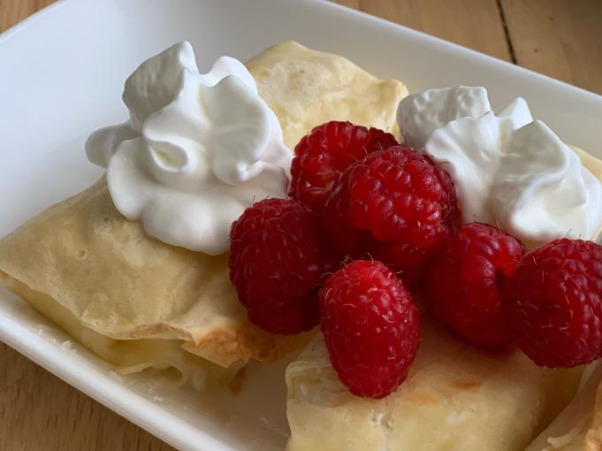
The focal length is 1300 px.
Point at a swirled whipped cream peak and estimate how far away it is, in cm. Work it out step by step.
Position in the image: (192, 149)
Edge pixels: (188, 248), (190, 45)
Size in pixels = √((190 − 188)² + (248 − 45)²) = 203 px
Actual size ≈ 4.2 cm
Depth = focal length × actual size ÷ size in pixels = 1300 × 4.2 ÷ 203 = 26.9 cm
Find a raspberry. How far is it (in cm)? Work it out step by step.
Position in the image: (369, 328)
Edge pixels: (358, 261), (379, 397)
Size in pixels = √((379 − 358)² + (397 − 261)²) = 138 px
Actual size ≈ 2.5 cm
Depth = focal length × actual size ÷ size in pixels = 1300 × 2.5 ÷ 138 = 23.6 cm
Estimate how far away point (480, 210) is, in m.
0.263
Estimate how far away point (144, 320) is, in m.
0.262
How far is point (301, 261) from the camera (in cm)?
25.2
